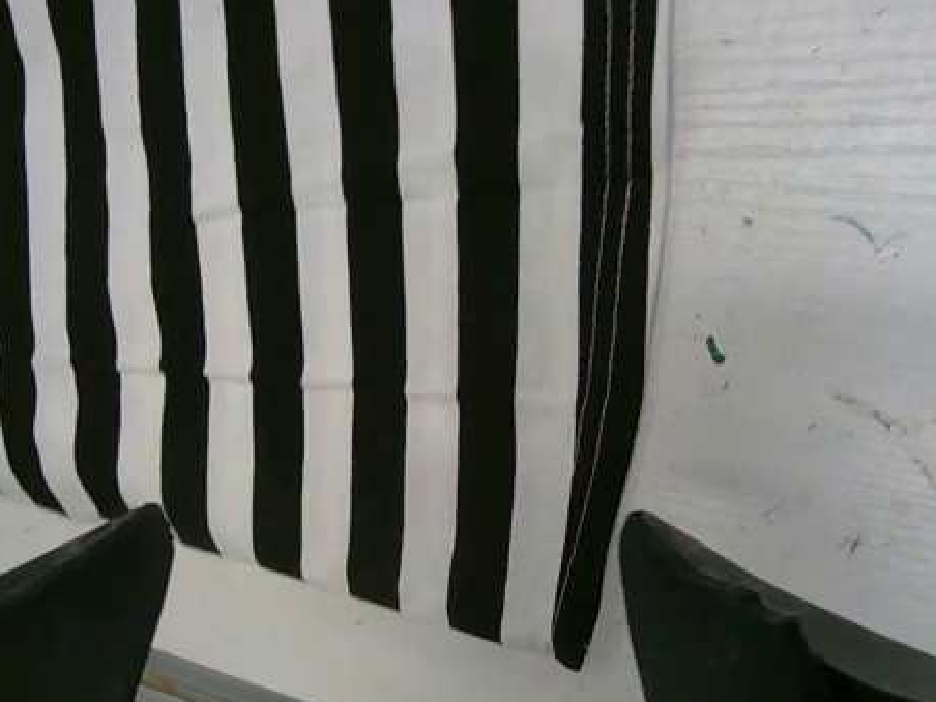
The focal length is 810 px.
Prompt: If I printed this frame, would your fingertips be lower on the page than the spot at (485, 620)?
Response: No.

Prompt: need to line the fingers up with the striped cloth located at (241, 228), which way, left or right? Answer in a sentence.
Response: With respect to the fingers, the striped cloth located at (241, 228) is located on the left.

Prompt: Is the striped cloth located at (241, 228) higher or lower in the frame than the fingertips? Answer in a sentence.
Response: In the frame, the striped cloth located at (241, 228) appears higher than the fingertips.

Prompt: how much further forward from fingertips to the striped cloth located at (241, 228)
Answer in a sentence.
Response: The remaining forward travel before the fingers are even with the striped cloth located at (241, 228) is 15 cm.

